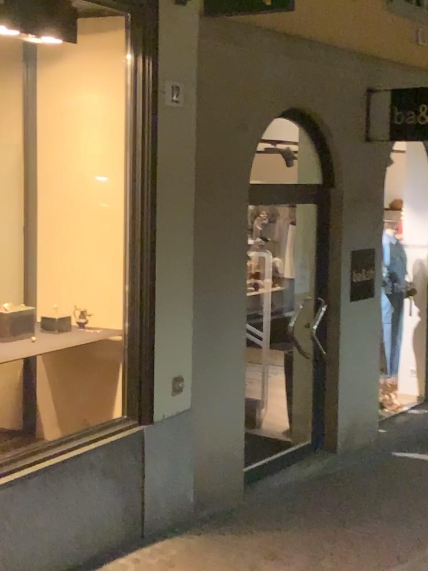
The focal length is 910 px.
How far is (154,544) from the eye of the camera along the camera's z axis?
507cm

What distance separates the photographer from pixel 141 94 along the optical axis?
4.97 m

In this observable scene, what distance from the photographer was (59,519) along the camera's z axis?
4.59 meters

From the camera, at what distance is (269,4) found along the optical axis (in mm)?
4807

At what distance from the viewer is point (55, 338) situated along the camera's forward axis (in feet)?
15.7

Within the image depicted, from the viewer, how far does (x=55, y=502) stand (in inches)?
180

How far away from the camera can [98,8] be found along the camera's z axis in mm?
4605

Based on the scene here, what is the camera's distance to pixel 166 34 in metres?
4.90
